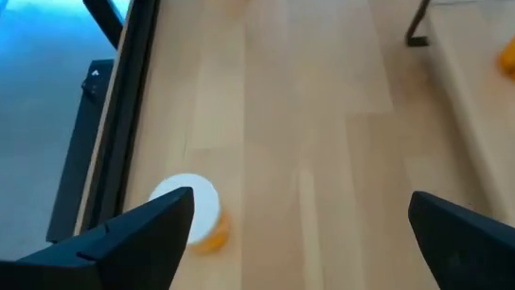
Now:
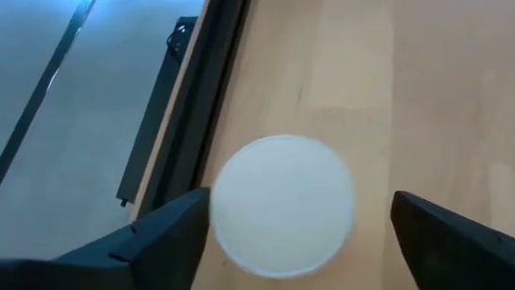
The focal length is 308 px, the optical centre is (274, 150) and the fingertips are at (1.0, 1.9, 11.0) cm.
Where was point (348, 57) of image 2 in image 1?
[216, 111]
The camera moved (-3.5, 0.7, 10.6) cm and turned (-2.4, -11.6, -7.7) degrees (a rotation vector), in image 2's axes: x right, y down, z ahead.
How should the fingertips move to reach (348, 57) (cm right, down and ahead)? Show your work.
Same point in image 1: (216, 111)
Lens distortion: small
With the camera's turn undone = (216, 111) rotated by (2.4, 11.6, 7.7) degrees = (285, 95)
Shift in x = 285 − 348 = -63 px
Pixels from centre = 285 − 274 = 11 px
Depth = (focal length × move right − pixels from centre × move ahead) / shift = (308 × (-3.5) − 11 × 10.6) / (-63) = (-1078 − 116.6) / (-63) = -1194.6 / (-63) = 19.0 cm
Right of the camera = (x − centre x) × depth / focal length = (348 − 274) × 19.0 / 308 = 4.6 cm
Down from the camera = (y − centre y) × depth / focal length = (57 − 150) × 19.0 / 308 = -5.7 cm
Offset = (right, down, depth) − fingertips = (4.6, -5.7, 19.0) − (1.0, 1.9, 11.0) = (3.6, -7.6, 8.0) cm
Between the fingers? no
